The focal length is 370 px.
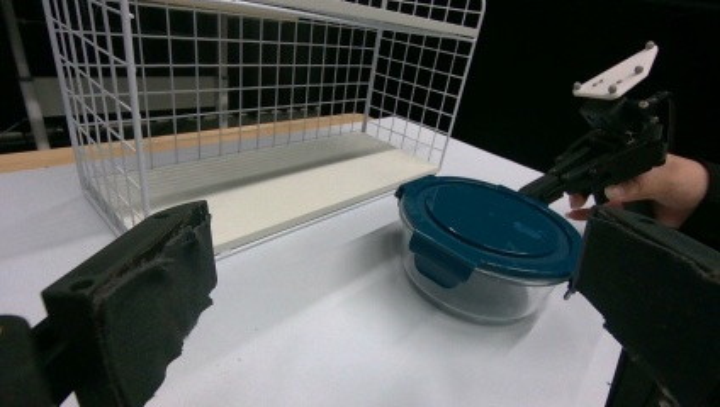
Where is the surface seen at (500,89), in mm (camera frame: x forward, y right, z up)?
(932, 355, 292)

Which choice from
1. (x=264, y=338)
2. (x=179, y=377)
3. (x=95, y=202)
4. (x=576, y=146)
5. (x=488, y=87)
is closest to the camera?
(x=179, y=377)

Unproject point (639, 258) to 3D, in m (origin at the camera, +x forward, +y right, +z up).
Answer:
(0.072, 0.055, -0.011)

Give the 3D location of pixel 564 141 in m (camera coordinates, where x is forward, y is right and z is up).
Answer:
(0.875, 0.488, 0.149)

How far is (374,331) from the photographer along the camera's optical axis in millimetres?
262

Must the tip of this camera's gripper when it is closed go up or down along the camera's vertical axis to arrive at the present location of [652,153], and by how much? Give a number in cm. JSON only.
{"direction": "up", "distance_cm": 5.3}

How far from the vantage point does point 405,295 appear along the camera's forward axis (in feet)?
0.988

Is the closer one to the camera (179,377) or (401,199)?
(179,377)

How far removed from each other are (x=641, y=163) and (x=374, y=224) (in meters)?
0.255

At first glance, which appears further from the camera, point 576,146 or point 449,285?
point 576,146

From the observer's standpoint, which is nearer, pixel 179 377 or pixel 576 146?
pixel 179 377

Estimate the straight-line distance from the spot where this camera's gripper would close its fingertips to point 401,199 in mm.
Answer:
201

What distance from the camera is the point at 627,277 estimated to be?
7.5 centimetres

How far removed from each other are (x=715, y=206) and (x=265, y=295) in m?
0.438

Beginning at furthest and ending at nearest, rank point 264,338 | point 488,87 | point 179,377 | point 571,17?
point 488,87 > point 571,17 > point 264,338 > point 179,377

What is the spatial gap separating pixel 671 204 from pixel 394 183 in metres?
0.291

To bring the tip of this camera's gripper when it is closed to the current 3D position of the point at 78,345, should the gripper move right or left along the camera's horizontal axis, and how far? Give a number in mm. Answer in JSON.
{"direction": "left", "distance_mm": 52}

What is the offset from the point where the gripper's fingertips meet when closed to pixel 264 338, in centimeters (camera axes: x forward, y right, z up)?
(12.8, -7.3, -8.1)

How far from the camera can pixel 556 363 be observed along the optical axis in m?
0.264

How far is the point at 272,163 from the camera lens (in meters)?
0.450

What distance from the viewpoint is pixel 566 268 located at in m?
0.255

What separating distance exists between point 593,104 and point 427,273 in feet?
0.784

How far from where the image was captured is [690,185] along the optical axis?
366mm

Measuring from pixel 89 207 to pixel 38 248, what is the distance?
0.063 meters

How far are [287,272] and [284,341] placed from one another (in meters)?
0.072

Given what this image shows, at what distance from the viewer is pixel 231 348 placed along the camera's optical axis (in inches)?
9.06

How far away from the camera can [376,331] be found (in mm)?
262
